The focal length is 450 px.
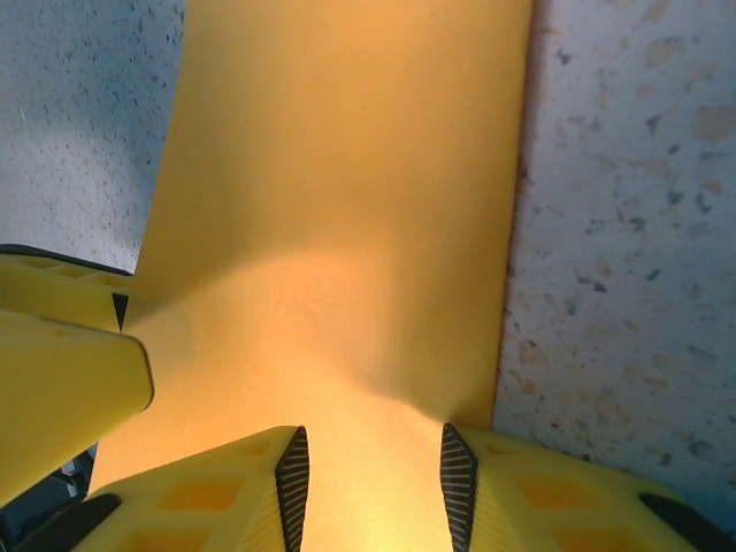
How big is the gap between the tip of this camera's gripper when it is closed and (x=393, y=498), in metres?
0.022

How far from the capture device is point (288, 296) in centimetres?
11.3

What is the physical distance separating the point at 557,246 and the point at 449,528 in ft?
0.217

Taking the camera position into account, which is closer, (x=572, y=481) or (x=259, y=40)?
(x=572, y=481)

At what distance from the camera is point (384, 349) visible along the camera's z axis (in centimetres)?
9.6

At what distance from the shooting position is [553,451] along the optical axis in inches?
3.01

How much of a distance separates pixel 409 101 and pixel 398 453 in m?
0.074

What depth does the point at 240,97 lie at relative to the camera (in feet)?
0.356

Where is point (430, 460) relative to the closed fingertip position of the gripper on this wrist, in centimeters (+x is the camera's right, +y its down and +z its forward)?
(1.2, 0.4, 0.3)

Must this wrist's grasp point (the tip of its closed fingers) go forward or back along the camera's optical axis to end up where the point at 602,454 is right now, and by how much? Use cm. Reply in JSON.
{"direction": "back", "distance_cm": 2.1}

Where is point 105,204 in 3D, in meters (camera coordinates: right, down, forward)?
(-0.126, -0.036, 0.212)

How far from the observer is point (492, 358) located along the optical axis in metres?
0.081

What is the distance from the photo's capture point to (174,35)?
12.8cm

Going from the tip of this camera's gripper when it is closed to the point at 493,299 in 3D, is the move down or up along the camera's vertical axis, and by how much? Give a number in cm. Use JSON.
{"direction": "up", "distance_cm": 3.1}

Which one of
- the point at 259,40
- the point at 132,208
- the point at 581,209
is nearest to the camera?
the point at 581,209

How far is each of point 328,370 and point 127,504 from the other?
55mm

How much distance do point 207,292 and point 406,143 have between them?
8.2cm

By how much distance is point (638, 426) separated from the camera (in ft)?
0.218

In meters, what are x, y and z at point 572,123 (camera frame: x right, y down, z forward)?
(0.028, -0.022, 0.062)

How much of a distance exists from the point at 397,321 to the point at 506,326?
0.074 ft

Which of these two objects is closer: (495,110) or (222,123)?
(495,110)

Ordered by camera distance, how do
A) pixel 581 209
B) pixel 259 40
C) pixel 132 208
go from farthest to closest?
pixel 132 208, pixel 259 40, pixel 581 209

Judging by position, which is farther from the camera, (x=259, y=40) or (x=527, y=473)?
(x=259, y=40)

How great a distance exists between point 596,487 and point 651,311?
27mm

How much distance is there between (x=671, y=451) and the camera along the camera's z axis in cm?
6.4

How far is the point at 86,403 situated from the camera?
8.4cm

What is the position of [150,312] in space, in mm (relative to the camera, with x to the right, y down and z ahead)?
(-66, 9, 135)
